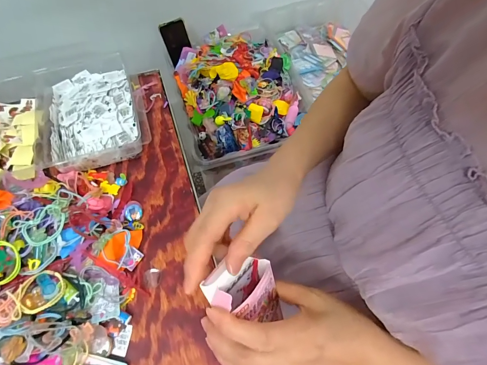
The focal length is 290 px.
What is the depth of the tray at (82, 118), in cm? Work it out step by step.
Endpoints: (89, 58), (89, 168)
Actual span ≈ 18.4 cm
Apparent span = 168 - 58 = 110 px
Depth = focal length × actual span / apparent span = 290 × 18.4 / 110 = 48.5 cm
